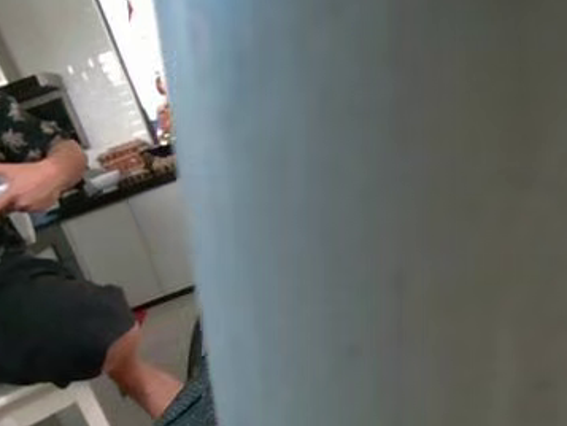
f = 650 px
From where the picture was taken, point (x=362, y=409) is about 2 inches away.
Point (x=331, y=367) lies at roughly 2 inches from the camera.
The camera's distance to point (x=308, y=182) comes out to 2 inches.
The camera's distance to point (x=451, y=402) comes out to 2 inches.
